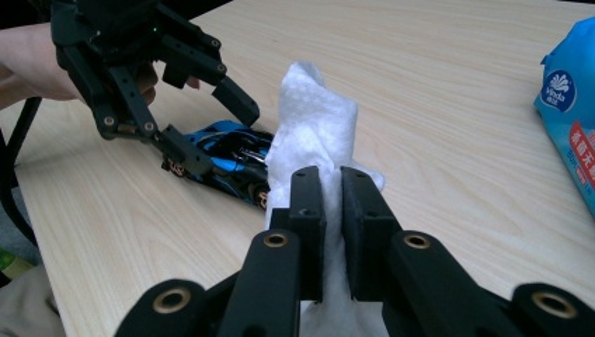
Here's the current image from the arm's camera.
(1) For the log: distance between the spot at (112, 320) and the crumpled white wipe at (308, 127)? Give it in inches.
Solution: Somewhere around 6.9 inches.
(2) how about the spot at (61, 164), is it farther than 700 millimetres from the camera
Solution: no
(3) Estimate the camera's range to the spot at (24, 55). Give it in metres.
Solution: 0.224 metres or so.
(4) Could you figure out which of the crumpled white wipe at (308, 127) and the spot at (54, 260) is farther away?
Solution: I think the spot at (54, 260).
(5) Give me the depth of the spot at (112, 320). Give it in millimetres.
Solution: About 190 millimetres.
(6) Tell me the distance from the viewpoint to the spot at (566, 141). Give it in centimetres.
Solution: Roughly 20.7 centimetres.
